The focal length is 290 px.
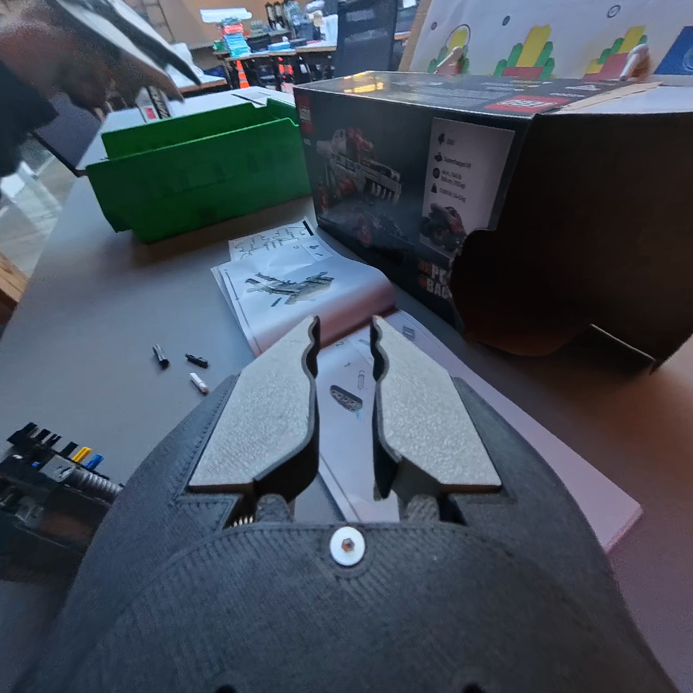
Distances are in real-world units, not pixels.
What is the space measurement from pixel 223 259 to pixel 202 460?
0.341 meters

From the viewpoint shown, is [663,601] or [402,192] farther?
[402,192]

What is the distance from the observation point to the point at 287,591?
0.146 feet

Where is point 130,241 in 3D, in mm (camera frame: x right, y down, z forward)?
(-312, -152, 421)

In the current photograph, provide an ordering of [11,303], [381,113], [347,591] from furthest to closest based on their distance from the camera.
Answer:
[11,303] > [381,113] > [347,591]

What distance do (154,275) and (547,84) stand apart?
40.0 cm

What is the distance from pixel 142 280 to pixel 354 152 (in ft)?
0.927

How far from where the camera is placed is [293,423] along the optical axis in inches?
3.06

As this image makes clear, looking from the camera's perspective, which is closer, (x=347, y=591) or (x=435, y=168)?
(x=347, y=591)

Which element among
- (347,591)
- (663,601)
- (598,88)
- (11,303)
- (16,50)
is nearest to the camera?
(347,591)

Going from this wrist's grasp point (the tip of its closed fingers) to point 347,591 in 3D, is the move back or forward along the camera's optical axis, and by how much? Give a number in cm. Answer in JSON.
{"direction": "back", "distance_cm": 10.8}

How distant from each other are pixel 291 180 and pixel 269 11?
6710mm

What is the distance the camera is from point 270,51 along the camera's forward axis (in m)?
3.707

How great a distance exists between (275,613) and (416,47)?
0.477 metres

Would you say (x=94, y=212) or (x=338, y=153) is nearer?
(x=338, y=153)

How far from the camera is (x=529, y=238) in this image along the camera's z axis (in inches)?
9.28

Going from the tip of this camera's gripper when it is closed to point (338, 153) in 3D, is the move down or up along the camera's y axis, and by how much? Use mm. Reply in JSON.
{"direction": "up", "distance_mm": 164}

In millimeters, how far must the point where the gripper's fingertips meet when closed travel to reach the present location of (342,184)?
199

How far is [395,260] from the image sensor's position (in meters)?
0.268

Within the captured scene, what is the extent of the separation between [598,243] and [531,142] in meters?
0.083

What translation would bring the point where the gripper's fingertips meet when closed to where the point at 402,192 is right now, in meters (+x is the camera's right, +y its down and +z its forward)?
(0.043, -0.101, 0.065)

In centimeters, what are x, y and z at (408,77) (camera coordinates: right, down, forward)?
(5.3, -23.0, 24.8)

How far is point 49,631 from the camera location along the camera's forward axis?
0.138 metres

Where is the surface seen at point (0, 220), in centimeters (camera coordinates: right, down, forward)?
(-352.8, -128.3, 296.5)

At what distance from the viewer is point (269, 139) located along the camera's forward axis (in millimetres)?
379

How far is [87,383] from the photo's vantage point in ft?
0.798

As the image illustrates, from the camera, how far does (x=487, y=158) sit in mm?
153
